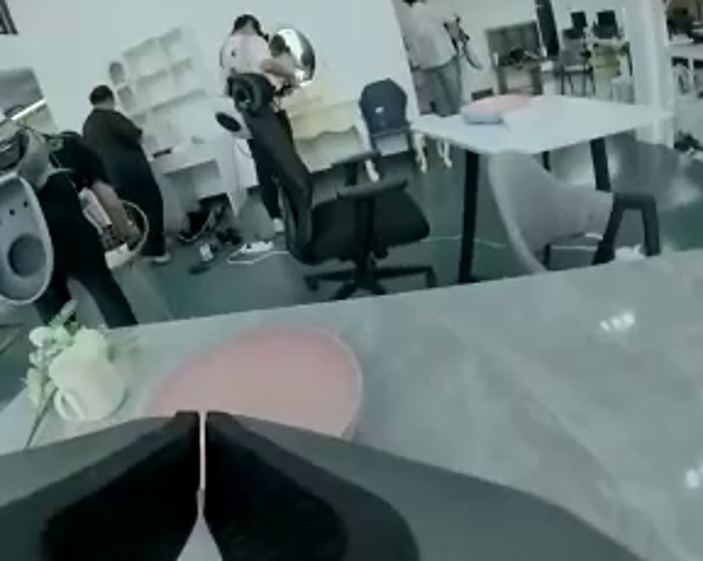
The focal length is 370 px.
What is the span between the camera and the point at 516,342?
478 millimetres

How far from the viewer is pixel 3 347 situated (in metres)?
1.916

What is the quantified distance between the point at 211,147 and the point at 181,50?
3.464ft

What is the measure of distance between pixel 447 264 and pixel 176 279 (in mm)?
1769

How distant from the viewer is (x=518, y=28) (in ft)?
16.693

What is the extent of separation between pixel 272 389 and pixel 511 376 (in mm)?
279

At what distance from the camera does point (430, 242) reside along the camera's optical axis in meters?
2.331

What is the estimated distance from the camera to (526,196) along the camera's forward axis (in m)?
0.844

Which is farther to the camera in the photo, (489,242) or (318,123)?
(318,123)

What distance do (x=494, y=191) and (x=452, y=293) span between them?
0.349 metres

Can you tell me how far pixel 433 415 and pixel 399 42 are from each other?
3.645 metres

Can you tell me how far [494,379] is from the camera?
43.8 centimetres

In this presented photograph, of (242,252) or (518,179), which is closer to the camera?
(518,179)

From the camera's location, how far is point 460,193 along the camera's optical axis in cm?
285.6

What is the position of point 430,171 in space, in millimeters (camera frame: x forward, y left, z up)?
(3326, -726, 930)

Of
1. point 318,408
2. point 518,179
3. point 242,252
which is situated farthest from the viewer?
point 242,252

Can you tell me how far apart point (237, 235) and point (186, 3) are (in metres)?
2.356

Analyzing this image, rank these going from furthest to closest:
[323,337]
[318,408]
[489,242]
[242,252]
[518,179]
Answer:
[242,252] → [489,242] → [518,179] → [323,337] → [318,408]

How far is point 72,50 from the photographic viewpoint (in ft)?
8.712

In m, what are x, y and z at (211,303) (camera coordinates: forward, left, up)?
(2.081, 0.811, -0.152)

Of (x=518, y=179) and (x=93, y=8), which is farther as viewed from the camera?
(x=93, y=8)

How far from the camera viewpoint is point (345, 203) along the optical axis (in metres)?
1.720

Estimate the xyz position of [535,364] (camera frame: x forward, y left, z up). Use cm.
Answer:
(44.4, -21.5, -9.7)
